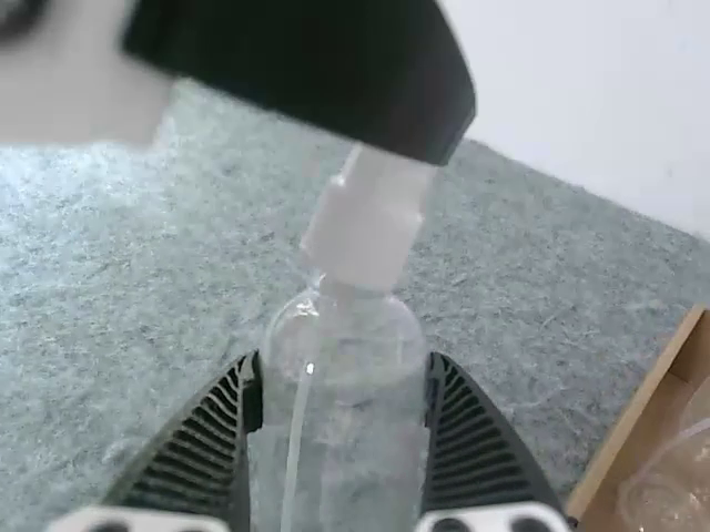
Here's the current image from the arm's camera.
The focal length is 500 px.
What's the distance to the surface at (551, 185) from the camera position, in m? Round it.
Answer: Approximately 0.43 m.
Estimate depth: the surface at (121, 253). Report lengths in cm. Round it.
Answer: The depth is 33 cm.
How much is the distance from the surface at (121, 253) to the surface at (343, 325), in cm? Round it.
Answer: Estimated: 27 cm.
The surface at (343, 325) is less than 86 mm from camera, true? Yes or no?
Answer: No
